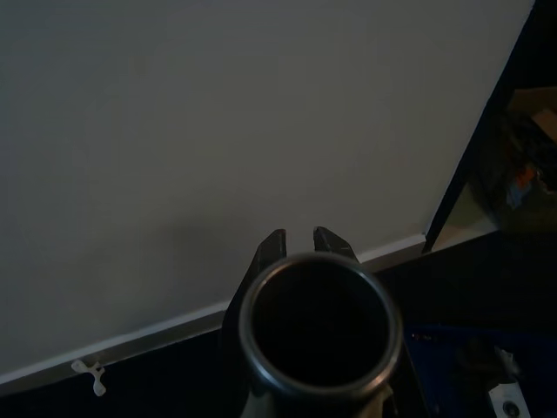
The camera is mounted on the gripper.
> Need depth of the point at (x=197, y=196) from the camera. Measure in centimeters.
41.7 cm.
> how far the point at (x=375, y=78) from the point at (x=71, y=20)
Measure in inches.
Around 10.2 in, point to point.
